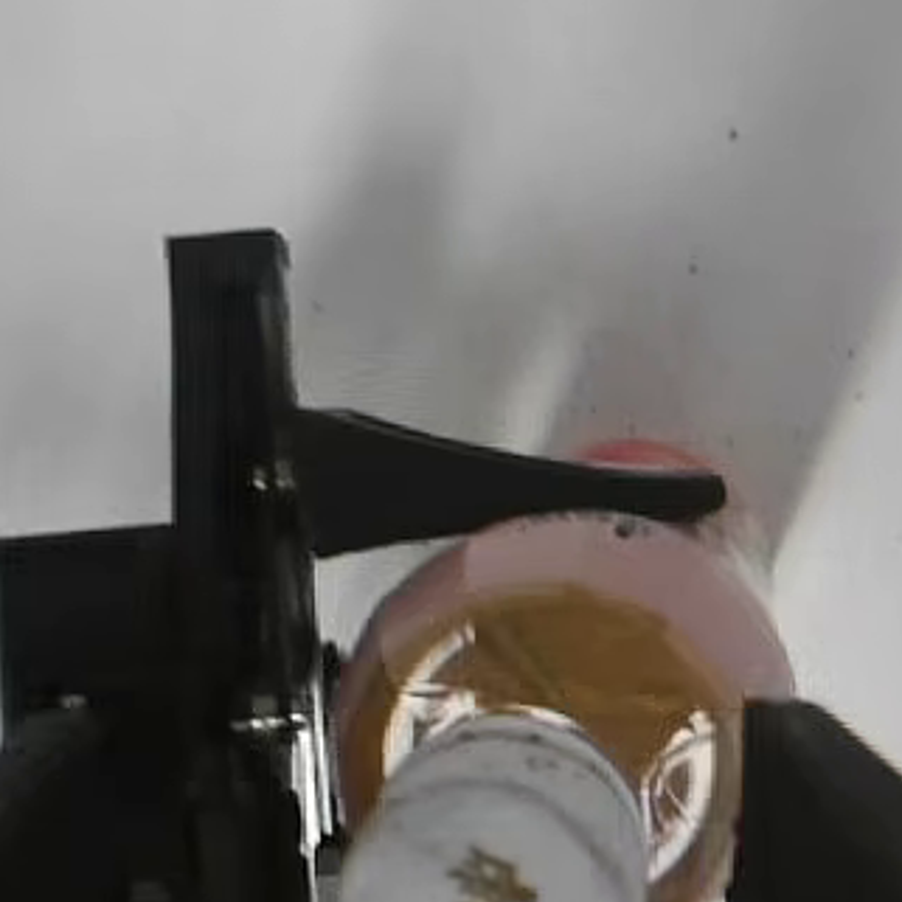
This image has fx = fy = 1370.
Prompt: With the wrist camera held in place, toward which side should the bottle be moved to centre it horizontally in the image?
Response: left

Prompt: camera frame: the location of the bottle @ [588, 813] relative to the white cap @ [495, 875], as left/right, up/down, forward/back distances? Report lengths in mm.
Response: right: 8; up: 5; forward: 2

